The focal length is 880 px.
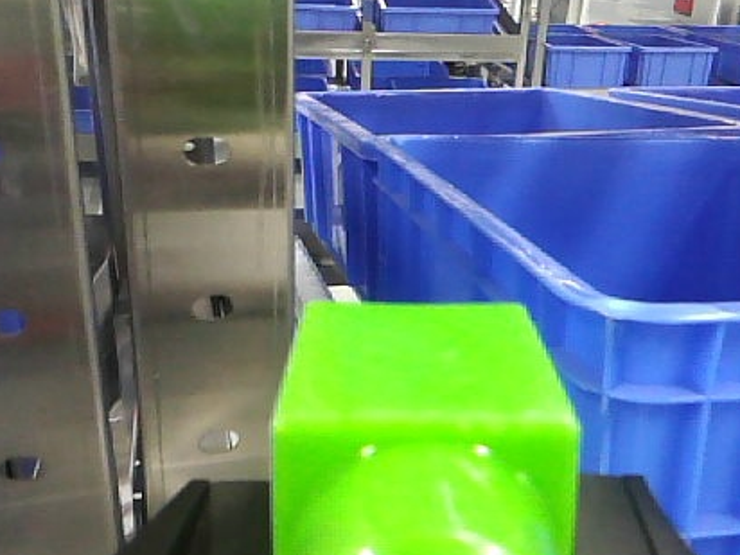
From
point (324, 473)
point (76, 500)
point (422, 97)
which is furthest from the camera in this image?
point (422, 97)

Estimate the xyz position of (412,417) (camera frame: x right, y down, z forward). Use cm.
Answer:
(0.4, 1.4, 8.7)

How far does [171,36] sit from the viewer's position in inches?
8.99

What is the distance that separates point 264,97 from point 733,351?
0.161m

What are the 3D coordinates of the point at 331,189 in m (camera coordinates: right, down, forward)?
(-0.034, -0.078, 0.780)

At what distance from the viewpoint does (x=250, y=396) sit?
0.274 meters

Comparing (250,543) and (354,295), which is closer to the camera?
(250,543)

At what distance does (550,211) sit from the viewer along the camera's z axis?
0.663m

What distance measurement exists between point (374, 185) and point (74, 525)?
1.253 feet

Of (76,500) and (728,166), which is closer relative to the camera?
(76,500)

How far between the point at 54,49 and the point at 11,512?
0.131 meters

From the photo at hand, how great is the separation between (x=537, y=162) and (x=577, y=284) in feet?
1.243

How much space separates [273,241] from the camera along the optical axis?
256 millimetres

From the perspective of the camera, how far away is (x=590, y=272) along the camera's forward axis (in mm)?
687

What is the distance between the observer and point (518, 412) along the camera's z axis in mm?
88

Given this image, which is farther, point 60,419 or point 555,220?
point 555,220

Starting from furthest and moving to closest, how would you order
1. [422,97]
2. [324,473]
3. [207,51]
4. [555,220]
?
[422,97] > [555,220] > [207,51] > [324,473]

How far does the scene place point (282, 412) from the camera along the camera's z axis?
8.8 cm

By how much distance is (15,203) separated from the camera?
0.226m

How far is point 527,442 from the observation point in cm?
8.7

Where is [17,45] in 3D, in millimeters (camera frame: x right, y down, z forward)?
(-83, -55, 212)

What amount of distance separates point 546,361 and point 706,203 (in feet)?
2.110

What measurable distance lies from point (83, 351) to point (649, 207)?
0.531m
